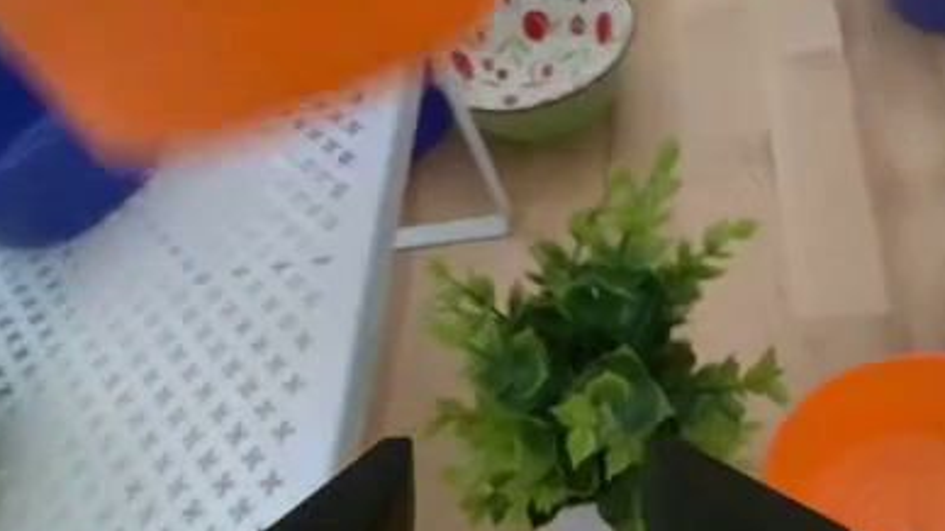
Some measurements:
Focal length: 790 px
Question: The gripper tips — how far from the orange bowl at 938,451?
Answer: 28 centimeters

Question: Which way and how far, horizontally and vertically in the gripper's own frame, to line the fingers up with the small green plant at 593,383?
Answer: right 3 centimeters / down 3 centimeters

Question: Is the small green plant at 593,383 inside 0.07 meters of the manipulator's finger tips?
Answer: no

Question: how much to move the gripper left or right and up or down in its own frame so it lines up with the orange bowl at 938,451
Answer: right 18 centimeters / down 10 centimeters

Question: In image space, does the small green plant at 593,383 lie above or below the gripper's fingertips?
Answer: above

